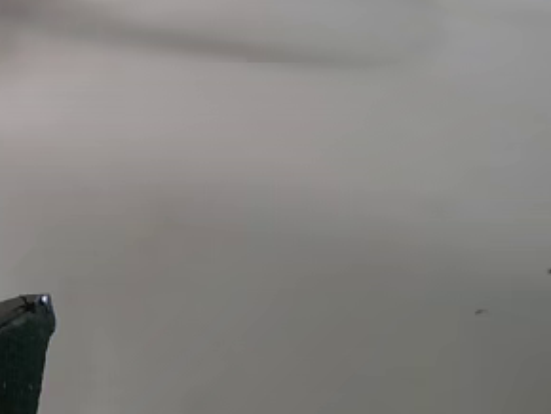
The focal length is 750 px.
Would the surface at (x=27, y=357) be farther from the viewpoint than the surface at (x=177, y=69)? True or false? False.
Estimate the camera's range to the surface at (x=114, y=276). Approximately 14.8 centimeters.
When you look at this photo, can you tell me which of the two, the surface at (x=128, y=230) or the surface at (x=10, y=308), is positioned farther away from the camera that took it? It would be the surface at (x=128, y=230).
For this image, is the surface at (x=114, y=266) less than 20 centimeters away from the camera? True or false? True.
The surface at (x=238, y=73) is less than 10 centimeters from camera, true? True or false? False.
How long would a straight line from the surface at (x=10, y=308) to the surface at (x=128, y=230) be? roughly 6.9 centimeters
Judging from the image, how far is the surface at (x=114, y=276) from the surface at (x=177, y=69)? About 7.8 centimeters apart.
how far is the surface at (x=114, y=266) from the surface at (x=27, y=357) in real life I get 6.0 centimeters.
